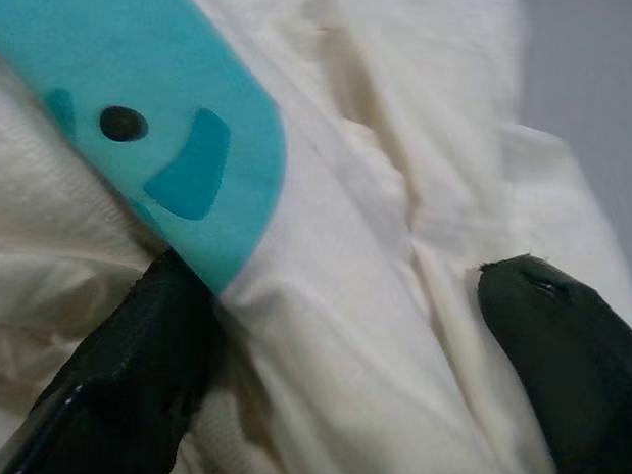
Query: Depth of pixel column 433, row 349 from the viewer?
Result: 7.6 cm
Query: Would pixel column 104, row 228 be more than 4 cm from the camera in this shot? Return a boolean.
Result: true
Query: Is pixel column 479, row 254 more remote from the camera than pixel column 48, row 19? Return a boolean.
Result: true
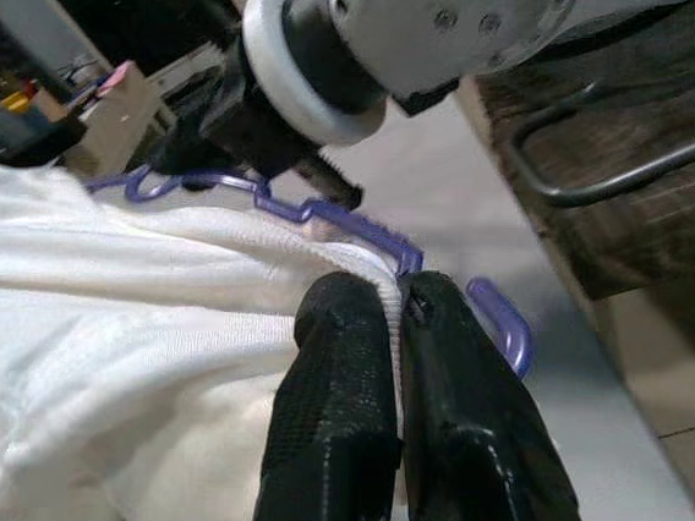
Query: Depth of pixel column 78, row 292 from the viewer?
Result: 13.7 cm
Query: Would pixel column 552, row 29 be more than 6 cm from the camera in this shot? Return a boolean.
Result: true
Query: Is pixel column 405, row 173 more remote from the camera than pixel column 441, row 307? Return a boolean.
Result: true
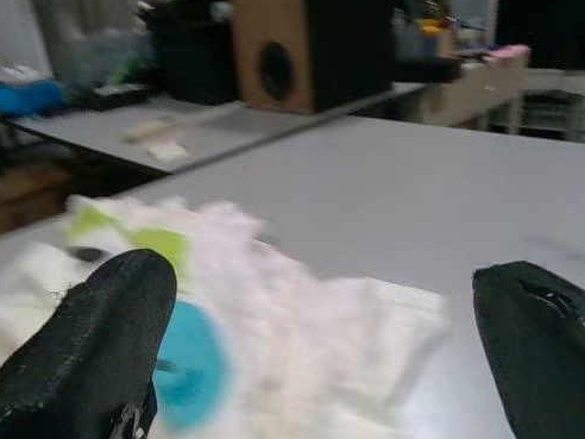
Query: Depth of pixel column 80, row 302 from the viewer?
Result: 7.3 cm
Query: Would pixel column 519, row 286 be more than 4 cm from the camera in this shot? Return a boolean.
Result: true
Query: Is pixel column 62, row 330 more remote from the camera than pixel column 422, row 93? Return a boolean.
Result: false
